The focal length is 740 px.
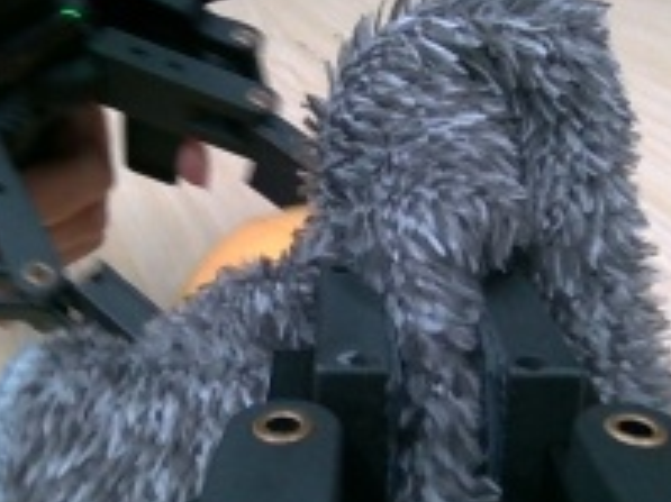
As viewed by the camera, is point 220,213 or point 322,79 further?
point 322,79

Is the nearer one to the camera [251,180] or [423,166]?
[423,166]

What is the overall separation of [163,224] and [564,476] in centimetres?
29.7

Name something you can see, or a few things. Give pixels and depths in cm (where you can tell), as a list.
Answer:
- grey cloth [473, 139]: 8.6 cm
- ball [241, 251]

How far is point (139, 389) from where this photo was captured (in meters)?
0.085

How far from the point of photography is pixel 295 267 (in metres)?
0.094

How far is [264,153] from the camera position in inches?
7.46

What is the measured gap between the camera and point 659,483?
0.061 m

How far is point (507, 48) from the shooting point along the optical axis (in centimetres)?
8.9

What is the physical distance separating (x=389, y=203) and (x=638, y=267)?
1.29 inches

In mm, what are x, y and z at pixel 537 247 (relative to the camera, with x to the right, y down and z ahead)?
(25, 0, 91)

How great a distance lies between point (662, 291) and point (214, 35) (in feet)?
0.633

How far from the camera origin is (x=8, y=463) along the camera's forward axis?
0.263ft

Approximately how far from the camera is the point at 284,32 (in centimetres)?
50.5

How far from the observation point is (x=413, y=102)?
0.086m

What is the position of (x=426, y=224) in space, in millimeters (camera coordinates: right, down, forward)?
(11, -3, 85)

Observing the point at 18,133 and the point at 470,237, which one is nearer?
the point at 470,237
